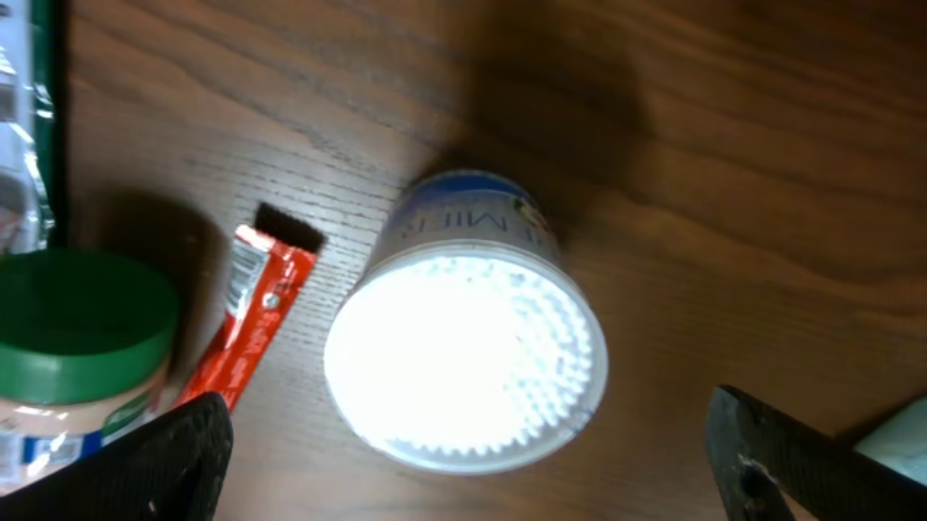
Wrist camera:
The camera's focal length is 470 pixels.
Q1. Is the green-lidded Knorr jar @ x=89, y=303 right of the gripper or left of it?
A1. left

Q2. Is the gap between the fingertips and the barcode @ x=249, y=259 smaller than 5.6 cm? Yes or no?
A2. no

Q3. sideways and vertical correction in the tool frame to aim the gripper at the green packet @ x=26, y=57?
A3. 15.2 cm to the left, 6.7 cm up

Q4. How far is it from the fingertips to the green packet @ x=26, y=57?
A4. roughly 19.7 cm

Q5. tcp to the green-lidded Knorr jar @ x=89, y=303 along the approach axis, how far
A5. roughly 8.4 cm

